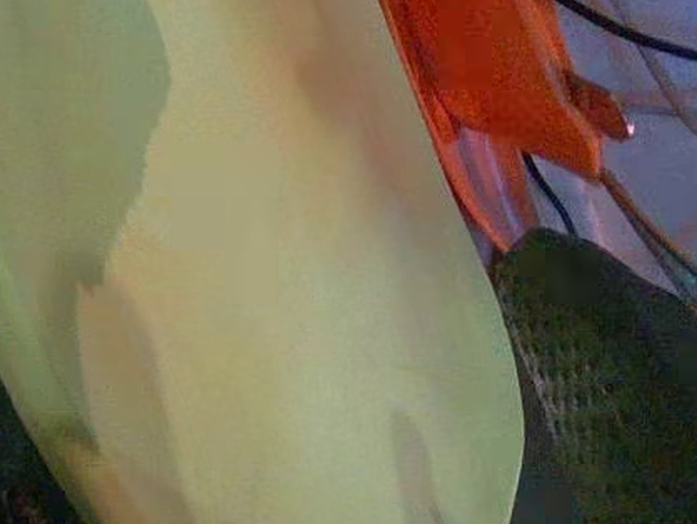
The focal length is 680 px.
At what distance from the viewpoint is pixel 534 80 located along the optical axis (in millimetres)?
279

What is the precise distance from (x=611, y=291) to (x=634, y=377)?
0.038 ft

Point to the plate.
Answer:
(244, 241)

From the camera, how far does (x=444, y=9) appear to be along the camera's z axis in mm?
296

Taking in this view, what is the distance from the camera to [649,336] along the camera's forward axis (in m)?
0.074

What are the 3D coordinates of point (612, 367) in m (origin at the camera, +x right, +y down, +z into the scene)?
(0.028, 0.012, 0.076)

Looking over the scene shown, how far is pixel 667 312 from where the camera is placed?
0.253 ft

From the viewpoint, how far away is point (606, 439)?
7.5 centimetres

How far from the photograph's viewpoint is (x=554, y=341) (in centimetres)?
8.7

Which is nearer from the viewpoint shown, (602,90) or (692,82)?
(602,90)

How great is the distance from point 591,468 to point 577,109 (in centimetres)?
22.6

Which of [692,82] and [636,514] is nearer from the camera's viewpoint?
[636,514]

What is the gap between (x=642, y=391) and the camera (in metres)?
0.072

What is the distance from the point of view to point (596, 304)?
8.2 cm

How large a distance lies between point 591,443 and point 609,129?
0.210m

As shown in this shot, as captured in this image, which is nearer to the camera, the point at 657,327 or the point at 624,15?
the point at 657,327

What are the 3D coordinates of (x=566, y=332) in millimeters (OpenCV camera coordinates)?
(26, 9, 85)
